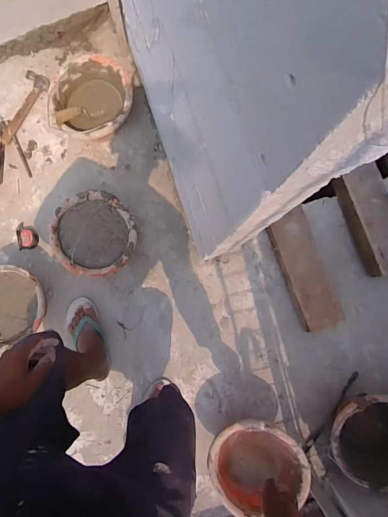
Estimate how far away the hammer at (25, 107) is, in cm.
121.1
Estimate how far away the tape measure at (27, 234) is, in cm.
119.2
